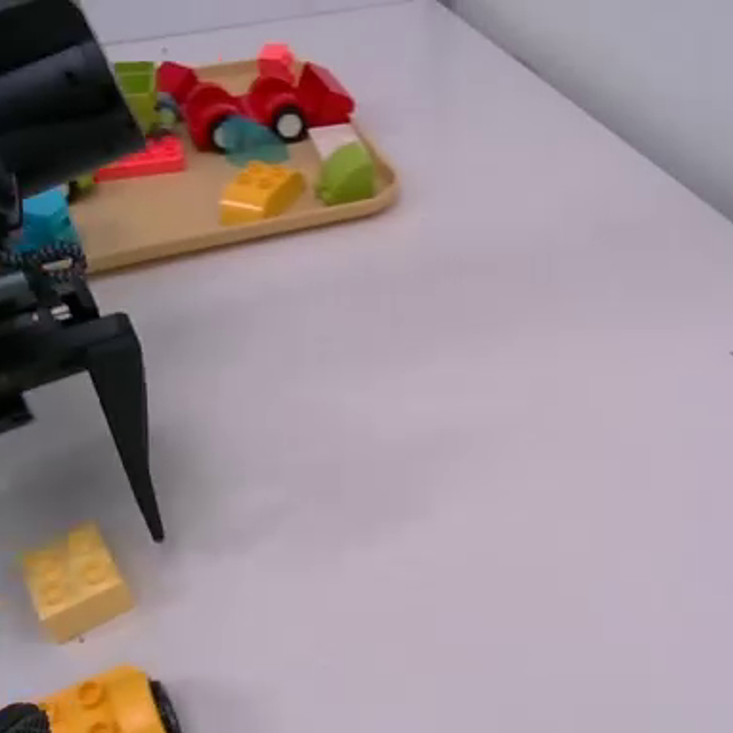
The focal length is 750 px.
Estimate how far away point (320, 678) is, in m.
0.281
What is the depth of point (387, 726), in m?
0.268
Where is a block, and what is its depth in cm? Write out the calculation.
Pixel: (75, 584)
Endpoints: (54, 545), (95, 627)
Apparent size = √((95 - 54)² + (627 - 545)²) = 92 px
Physical size ≈ 3.7 cm
Depth = focal length · physical size / apparent size = 750 · 3.7 / 92 = 30.2 cm
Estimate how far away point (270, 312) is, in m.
0.432
